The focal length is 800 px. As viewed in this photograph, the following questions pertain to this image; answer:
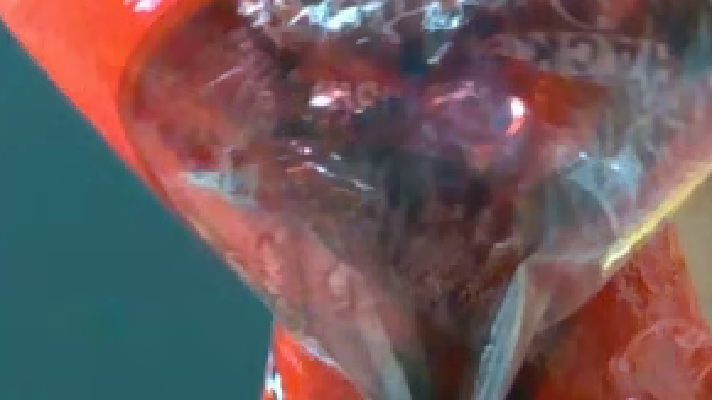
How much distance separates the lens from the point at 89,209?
255 mm

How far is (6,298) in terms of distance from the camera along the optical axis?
243 mm

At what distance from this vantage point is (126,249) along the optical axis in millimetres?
246

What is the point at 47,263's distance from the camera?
247 mm

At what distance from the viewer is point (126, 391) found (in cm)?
22.5

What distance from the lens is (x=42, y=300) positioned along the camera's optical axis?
241 millimetres

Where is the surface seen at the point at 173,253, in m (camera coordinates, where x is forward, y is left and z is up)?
(0.243, 0.053, -0.015)

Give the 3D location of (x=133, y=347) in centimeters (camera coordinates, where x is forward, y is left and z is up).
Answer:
(23.1, 6.0, -4.0)

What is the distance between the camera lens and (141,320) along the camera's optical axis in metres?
0.234

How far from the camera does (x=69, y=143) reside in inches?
10.57

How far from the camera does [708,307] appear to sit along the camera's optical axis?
0.893 ft

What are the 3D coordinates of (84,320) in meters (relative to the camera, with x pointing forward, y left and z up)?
(0.237, 0.075, -0.033)
